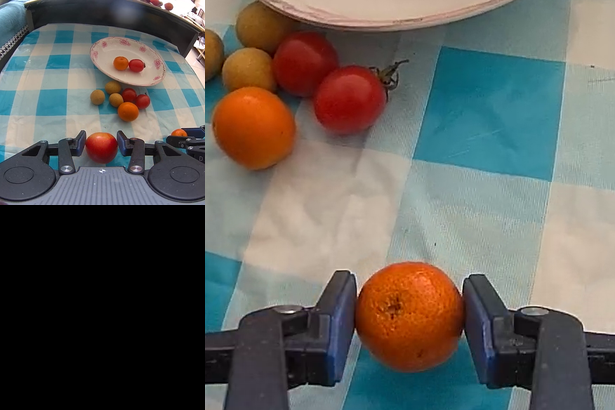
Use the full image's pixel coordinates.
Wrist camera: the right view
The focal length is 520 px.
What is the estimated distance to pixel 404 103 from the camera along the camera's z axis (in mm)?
218

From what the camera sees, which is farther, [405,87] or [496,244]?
[405,87]

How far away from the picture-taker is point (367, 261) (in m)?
0.20

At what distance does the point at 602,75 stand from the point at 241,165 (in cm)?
15.8

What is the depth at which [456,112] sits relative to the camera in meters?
0.21

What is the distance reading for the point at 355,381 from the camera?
18.0 centimetres

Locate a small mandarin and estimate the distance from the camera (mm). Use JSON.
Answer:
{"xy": [409, 316], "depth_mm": 131}

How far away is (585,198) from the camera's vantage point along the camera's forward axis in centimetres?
19.2

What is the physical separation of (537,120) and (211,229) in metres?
0.14

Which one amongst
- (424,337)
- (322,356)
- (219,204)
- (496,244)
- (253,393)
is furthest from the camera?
(219,204)

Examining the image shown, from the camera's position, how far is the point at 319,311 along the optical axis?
0.11m

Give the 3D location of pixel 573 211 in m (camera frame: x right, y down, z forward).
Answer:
(0.062, 0.003, 0.191)

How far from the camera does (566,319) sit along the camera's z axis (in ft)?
0.32

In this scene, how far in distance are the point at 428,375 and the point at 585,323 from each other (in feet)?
0.19

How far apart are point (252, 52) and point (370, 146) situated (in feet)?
0.23

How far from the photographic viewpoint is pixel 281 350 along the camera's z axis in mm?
83

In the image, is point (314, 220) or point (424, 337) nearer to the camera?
point (424, 337)

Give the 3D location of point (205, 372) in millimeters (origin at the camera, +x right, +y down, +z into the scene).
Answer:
(-38, 32, 89)
